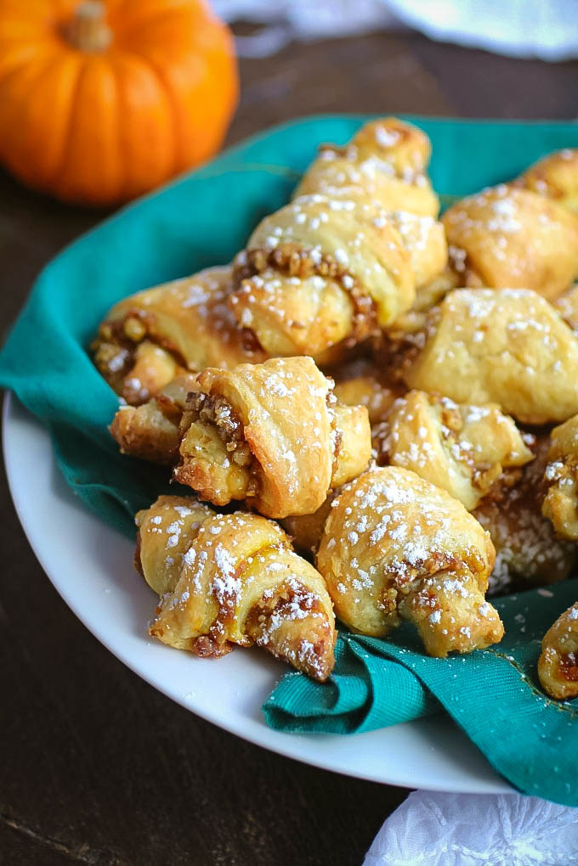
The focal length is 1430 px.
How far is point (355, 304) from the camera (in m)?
0.392
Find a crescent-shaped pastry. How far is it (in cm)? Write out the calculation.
Position in the image: (269, 437)
Opposite edges: (181, 432), (370, 441)
Size in the image = √((370 − 181)² + (441 − 432)²) = 189 px
Real size ≈ 4.6 cm
Depth = focal length × real size ÷ size in the image = 1430 × 4.6 ÷ 189 = 34.8 cm
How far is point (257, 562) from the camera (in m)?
0.346
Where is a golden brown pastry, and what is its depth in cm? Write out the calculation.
Position in the image: (343, 247)
Opposite edges: (263, 347), (428, 141)
Size in the image = √((428 − 263)² + (347 − 141)²) = 264 px
Real size ≈ 7.3 cm
Depth = focal length × real size ÷ size in the image = 1430 × 7.3 ÷ 264 = 39.5 cm
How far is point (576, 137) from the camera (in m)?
0.489
